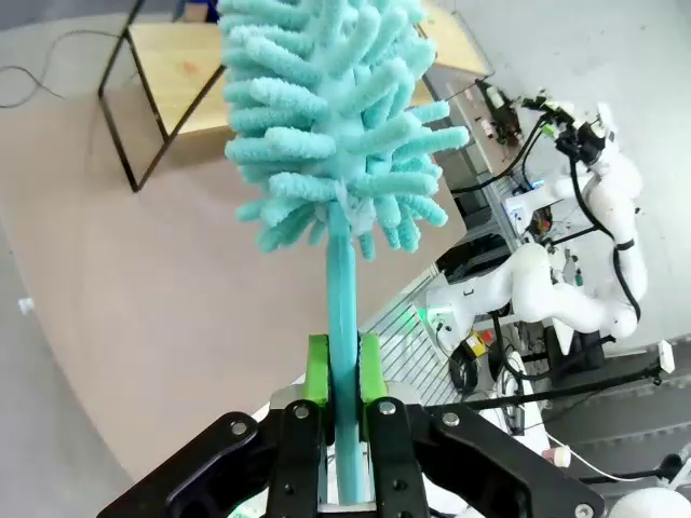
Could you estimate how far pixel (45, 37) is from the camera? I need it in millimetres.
992
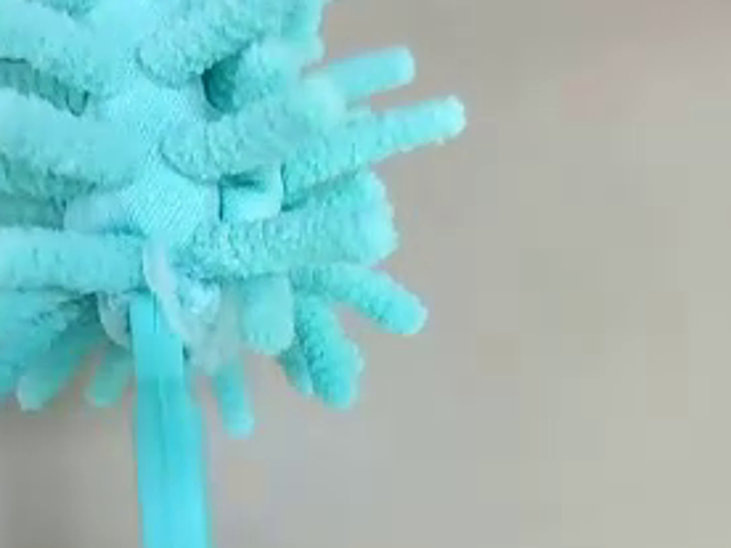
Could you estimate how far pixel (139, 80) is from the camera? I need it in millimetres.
116
